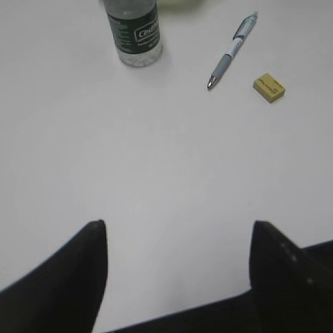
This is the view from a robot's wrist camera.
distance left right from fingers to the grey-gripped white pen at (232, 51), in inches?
right by 2.9 inches
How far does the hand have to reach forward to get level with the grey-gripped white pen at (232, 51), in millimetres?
around 352 millimetres
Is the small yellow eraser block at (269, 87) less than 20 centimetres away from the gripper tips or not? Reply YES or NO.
NO
